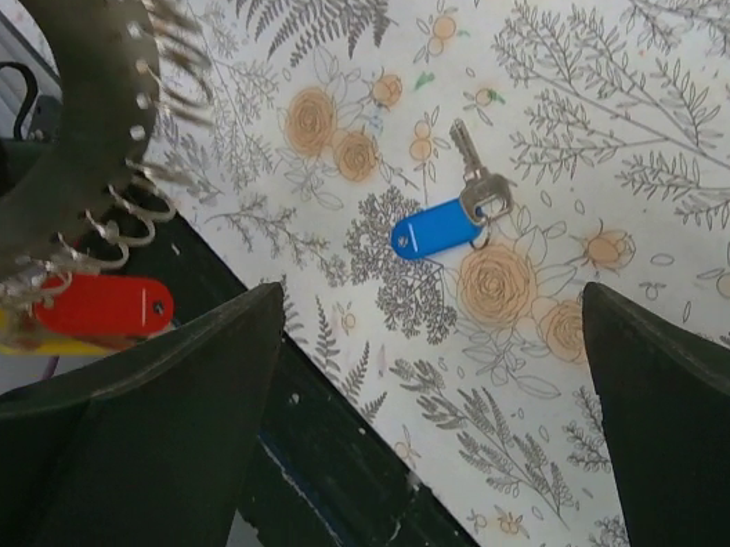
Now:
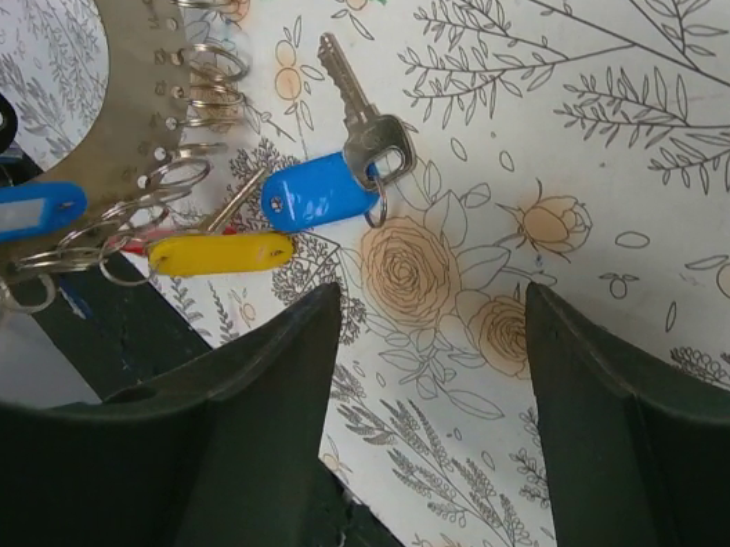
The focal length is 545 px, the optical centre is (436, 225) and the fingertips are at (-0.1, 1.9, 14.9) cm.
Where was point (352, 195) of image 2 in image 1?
[463, 229]
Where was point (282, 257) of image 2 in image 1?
[390, 275]
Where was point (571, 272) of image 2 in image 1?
[620, 282]
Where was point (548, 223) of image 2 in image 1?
[605, 248]
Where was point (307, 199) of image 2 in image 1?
[428, 234]
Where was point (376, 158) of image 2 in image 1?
[483, 203]
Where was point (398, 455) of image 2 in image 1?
[466, 437]
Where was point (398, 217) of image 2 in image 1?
[494, 245]
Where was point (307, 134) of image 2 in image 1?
[430, 185]
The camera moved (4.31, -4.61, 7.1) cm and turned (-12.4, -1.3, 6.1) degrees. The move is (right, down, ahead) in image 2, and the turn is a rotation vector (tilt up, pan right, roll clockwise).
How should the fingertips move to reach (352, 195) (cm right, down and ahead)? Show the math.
Same point in image 1: (463, 229)
Lens distortion: small
Corrected for the turn = (463, 229) rotated by (12.4, 1.3, -6.1) degrees = (470, 106)
Parallax in x = 470 − 352 = 118 px
Pixels from centre = 470 − 436 = 34 px
Depth = (focal length × move right − pixels from centre × move ahead) ÷ parallax = (545 × 4.31 − 34 × 7.1) ÷ 118 = (2348.95 − 241.4) ÷ 118 = 2107.55 ÷ 118 = 17.9 cm
Right of the camera = (x − centre x) × depth ÷ focal length = (352 − 436) × 17.9 ÷ 545 = -2.8 cm
Down from the camera = (y − centre y) × depth ÷ focal length = (195 − 225) × 17.9 ÷ 545 = -1.0 cm
Offset = (right, down, depth) − fingertips = (-2.8, -1.0, 17.9) − (-0.1, 1.9, 14.9) = (-2.7, -2.9, 3.0) cm
Between the fingers? no
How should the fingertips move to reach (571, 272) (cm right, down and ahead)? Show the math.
Same point in image 1: (620, 282)
Lens distortion: small
Corrected for the turn = (620, 282) rotated by (12.4, 1.3, -6.1) degrees = (634, 143)
Parallax in y = 143 − 272 = -129 px
Pixels from centre = 143 − 225 = -82 px
Depth = (focal length × move down − pixels from centre × move ahead) ÷ parallax = (545 × (-4.61) − (-82) × 7.1) ÷ (-129) = (-2512.45 − (-582.2)) ÷ (-129) = -1930.25 ÷ (-129) = 15.0 cm
Right of the camera = (x − centre x) × depth ÷ focal length = (571 − 436) × 15.0 ÷ 545 = 3.7 cm
Down from the camera = (y − centre y) × depth ÷ focal length = (272 − 225) × 15.0 ÷ 545 = 1.3 cm
Offset = (right, down, depth) − fingertips = (3.7, 1.3, 15.0) − (-0.1, 1.9, 14.9) = (3.8, -0.6, 0.1) cm
Between the fingers? maybe
